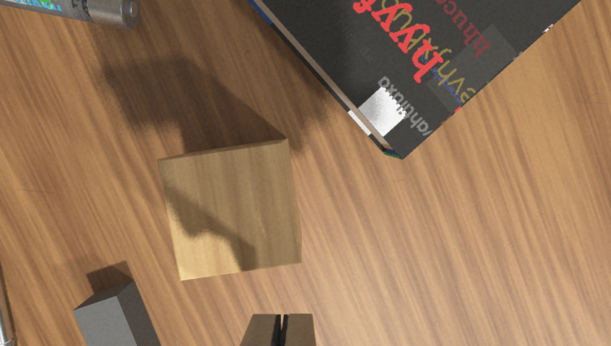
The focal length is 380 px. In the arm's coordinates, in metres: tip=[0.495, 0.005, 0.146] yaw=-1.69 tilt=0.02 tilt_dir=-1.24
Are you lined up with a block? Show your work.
Block: at (232, 209)
Spot straight below the gripper: (289, 263)
Error right in the picture: about -0.019 m
Error up in the picture: about 0.038 m
Picture right, in the arm's axes = (cos(yaw), sin(yaw)) = (cos(-1.69), sin(-1.69)) = (-0.119, -0.993)
Picture up, in the arm's axes = (-sin(yaw), cos(yaw)) = (0.993, -0.119)
Move = error right * picture right + error up * picture up = -0.019 * (-0.119, -0.993) + 0.038 * (0.993, -0.119) = (0.040, 0.014) m
Target = tip + move = (0.495, 0.005) + (0.040, 0.014) = (0.535, 0.019) m
Length of the move = sqrt(0.040^2 + 0.014^2) = 0.042 m
Lined up (within 0.02 m)? 0.042 >= 0.02, so no
